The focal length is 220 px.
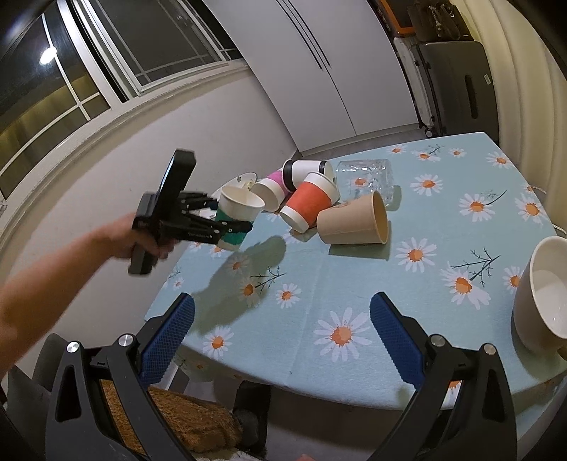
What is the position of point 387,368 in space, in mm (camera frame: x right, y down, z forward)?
(103, 128, 162)

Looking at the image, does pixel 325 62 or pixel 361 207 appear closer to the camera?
pixel 361 207

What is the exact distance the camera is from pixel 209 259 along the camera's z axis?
0.47 metres

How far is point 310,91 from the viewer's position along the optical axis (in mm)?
1294

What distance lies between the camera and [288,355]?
227 millimetres

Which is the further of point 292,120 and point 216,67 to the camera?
point 292,120

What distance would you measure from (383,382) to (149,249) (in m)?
0.33

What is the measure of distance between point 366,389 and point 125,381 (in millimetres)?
201

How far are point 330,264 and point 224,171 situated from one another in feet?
3.06

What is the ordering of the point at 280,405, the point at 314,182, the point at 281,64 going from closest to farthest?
the point at 314,182, the point at 280,405, the point at 281,64

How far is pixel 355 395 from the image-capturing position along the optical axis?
15.8 centimetres

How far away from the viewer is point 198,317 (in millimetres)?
348

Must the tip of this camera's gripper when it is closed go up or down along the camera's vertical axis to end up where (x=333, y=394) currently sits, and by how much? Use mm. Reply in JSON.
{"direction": "down", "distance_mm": 122}

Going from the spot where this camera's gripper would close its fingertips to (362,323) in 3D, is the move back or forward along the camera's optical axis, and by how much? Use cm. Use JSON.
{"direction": "forward", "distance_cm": 8.4}

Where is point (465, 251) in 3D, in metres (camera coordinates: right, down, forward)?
(0.223, 0.020, 0.191)

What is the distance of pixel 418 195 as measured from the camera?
294mm

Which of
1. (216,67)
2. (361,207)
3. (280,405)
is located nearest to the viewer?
(361,207)

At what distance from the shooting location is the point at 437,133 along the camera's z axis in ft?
3.08

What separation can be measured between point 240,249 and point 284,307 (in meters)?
0.19

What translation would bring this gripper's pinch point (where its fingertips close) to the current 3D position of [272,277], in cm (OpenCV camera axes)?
(-1.4, 2.8, 20.5)

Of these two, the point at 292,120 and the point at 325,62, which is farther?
the point at 292,120

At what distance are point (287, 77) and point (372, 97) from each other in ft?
2.02

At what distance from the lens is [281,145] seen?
1.55 meters

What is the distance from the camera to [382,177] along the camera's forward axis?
0.950ft

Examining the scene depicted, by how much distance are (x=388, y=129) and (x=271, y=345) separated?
1606 mm

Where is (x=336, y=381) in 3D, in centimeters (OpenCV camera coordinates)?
(5.7, 14.7, 17.9)

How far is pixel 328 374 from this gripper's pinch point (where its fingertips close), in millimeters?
132
